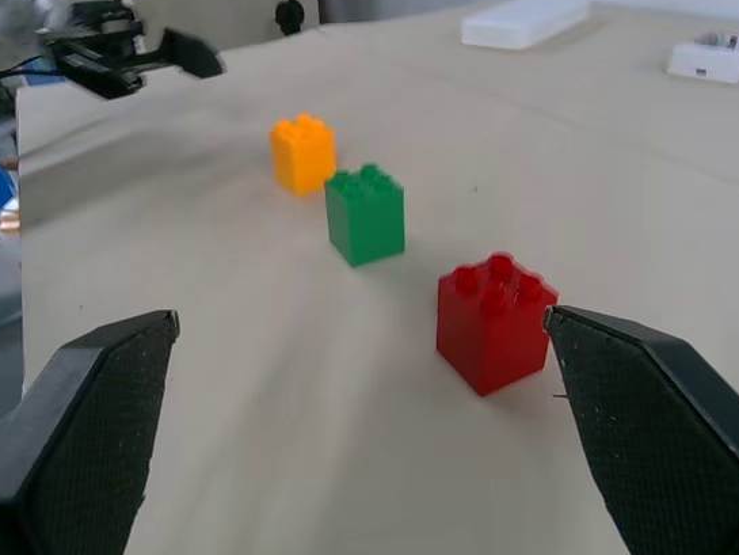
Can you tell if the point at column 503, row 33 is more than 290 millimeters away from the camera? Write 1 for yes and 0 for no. 1
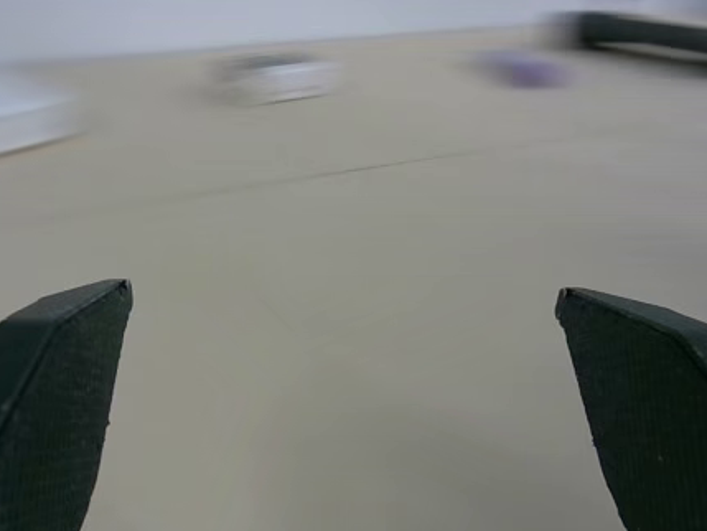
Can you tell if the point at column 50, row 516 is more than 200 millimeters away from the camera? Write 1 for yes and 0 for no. 0
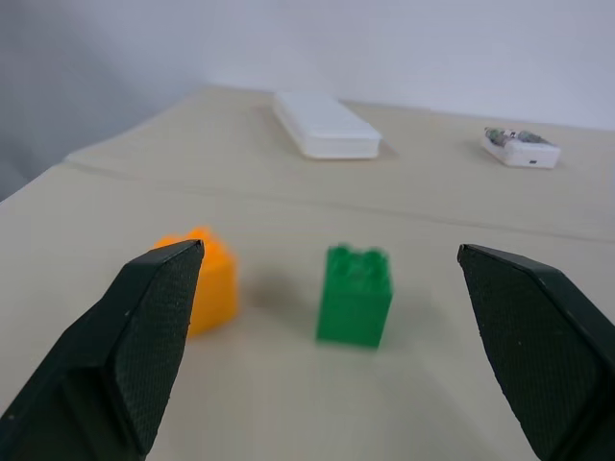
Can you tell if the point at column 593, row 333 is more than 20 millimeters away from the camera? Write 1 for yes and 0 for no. 1
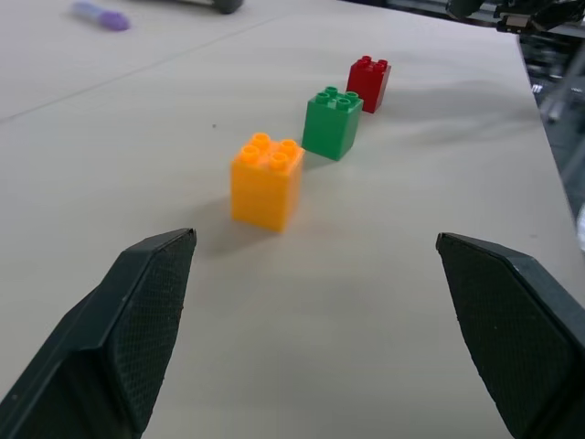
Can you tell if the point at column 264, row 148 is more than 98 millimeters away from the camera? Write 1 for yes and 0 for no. 1
